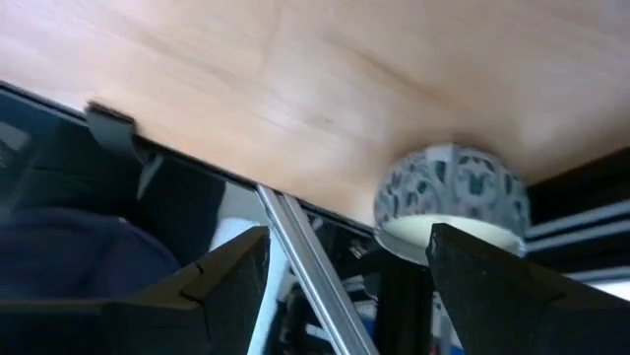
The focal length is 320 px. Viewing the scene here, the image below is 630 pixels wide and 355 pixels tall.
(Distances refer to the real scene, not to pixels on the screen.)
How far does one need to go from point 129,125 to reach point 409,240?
16.0cm

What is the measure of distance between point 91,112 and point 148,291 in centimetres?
15.2

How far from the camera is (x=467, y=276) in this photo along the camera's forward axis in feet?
0.27

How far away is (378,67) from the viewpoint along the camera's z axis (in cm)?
10.5

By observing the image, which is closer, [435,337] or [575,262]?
[575,262]

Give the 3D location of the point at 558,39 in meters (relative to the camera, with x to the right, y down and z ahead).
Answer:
(0.063, -0.037, 0.082)

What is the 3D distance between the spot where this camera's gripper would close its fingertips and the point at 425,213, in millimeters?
29

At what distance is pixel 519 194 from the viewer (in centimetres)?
11.3

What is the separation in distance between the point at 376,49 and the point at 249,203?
0.15 metres

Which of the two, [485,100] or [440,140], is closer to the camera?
[485,100]

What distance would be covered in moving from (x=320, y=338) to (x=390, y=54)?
1.184 ft

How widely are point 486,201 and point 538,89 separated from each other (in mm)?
38

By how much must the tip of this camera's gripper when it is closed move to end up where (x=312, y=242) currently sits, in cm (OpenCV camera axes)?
(-1.3, 2.0, 9.5)

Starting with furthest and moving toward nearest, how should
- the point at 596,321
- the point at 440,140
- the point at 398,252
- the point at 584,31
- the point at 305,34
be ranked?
1. the point at 398,252
2. the point at 440,140
3. the point at 305,34
4. the point at 584,31
5. the point at 596,321

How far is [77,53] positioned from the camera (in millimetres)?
139

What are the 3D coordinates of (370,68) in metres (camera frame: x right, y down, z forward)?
(0.018, -0.037, 0.106)

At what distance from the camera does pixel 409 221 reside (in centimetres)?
12.4

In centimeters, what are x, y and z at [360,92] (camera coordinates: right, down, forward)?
(1.6, -3.2, 11.6)

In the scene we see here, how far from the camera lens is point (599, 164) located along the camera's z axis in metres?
0.11

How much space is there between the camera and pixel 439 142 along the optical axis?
0.423ft

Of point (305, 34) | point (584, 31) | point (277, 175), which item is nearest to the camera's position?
point (584, 31)

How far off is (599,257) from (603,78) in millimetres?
96

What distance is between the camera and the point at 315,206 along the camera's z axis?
0.704 feet

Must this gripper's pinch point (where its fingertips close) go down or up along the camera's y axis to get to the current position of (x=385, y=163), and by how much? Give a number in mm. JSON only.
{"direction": "up", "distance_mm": 27}

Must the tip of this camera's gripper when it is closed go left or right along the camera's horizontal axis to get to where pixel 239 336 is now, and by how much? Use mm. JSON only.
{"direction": "left", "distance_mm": 29}

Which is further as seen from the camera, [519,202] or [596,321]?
[519,202]

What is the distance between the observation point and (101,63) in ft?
0.46
